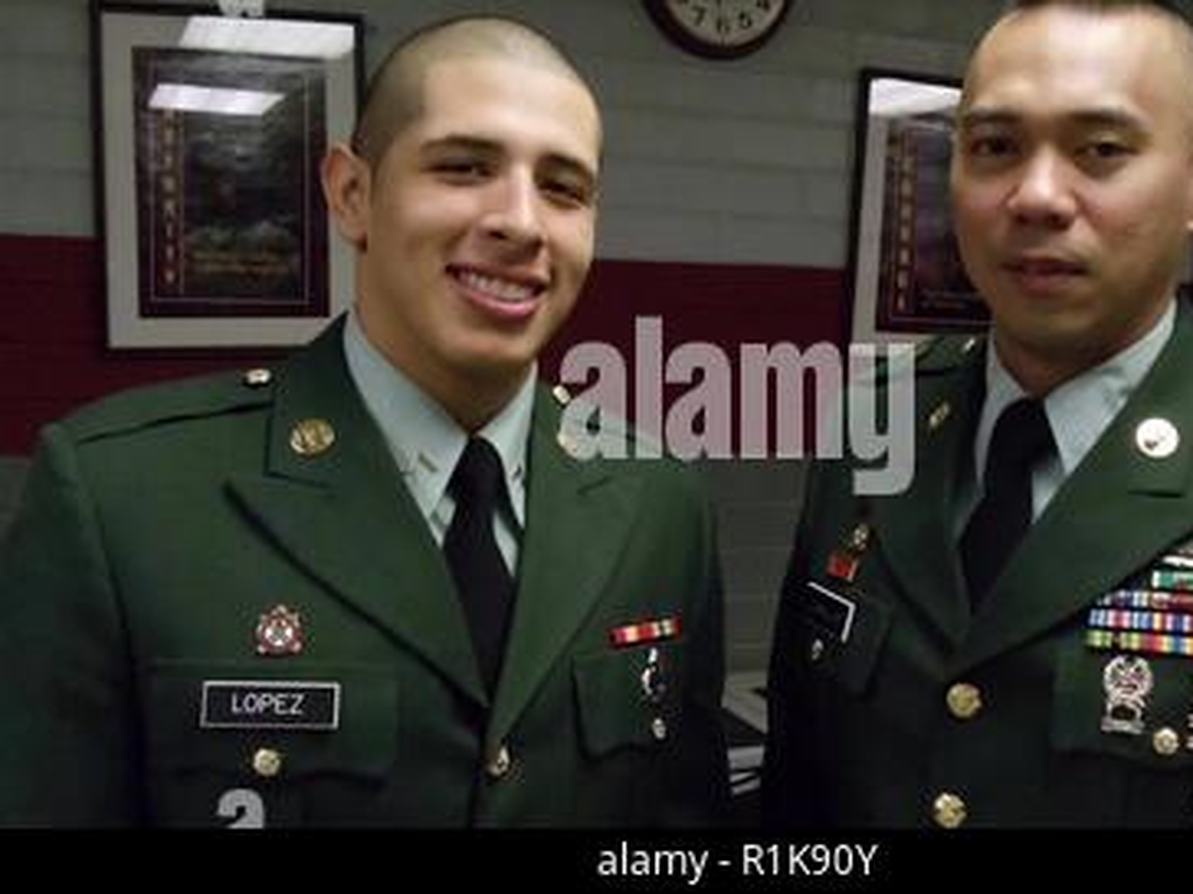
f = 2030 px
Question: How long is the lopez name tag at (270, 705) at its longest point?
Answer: 2.9 inches

